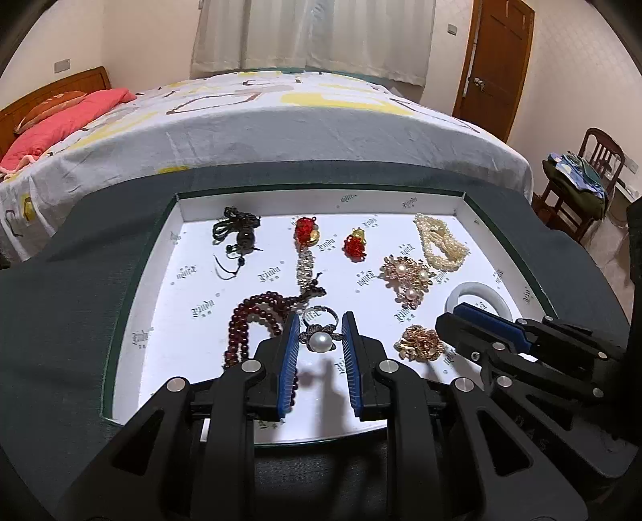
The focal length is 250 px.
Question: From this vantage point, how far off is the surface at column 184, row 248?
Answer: approximately 0.204 m

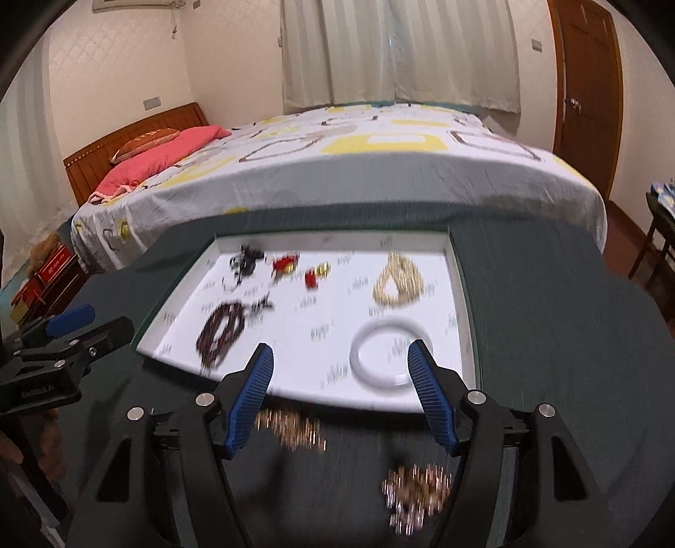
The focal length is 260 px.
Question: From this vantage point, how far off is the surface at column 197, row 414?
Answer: approximately 0.063 m

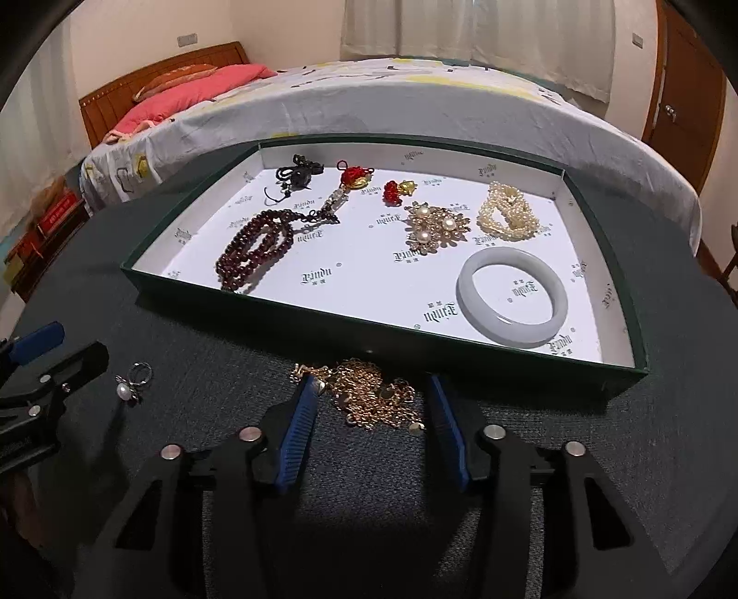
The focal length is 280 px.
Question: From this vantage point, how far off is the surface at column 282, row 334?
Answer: approximately 0.134 m

